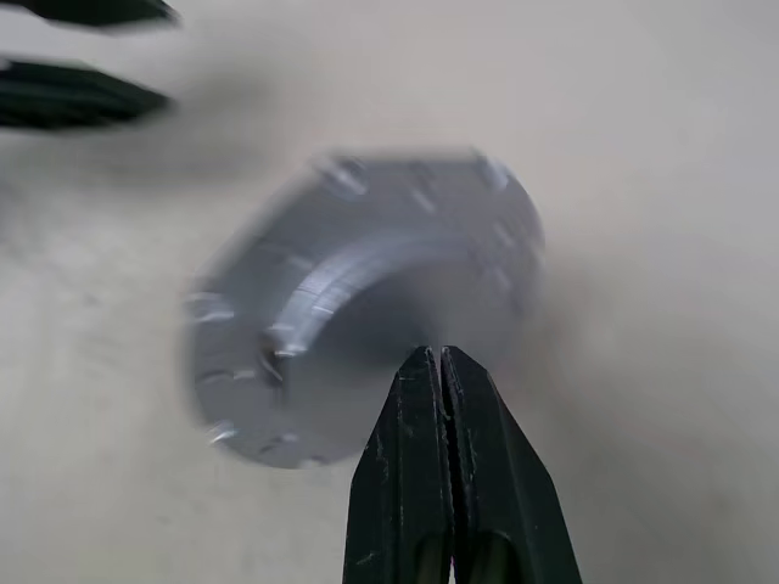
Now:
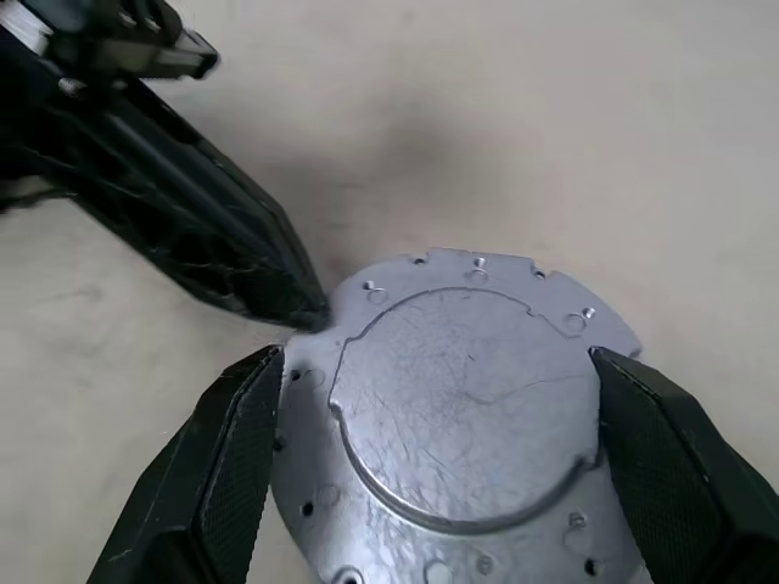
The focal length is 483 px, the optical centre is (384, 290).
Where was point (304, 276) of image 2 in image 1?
moved
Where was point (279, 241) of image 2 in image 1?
moved
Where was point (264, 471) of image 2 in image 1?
on the gripper
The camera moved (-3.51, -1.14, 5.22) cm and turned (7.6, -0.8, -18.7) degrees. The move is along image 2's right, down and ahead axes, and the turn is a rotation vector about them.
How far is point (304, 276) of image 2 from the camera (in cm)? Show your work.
Same point in image 1: it moved, so can't triangulate
Depth by eye ≈ 11.1 cm
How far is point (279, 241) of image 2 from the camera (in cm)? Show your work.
Same point in image 1: it moved, so can't triangulate
Depth by eye ≈ 10.6 cm
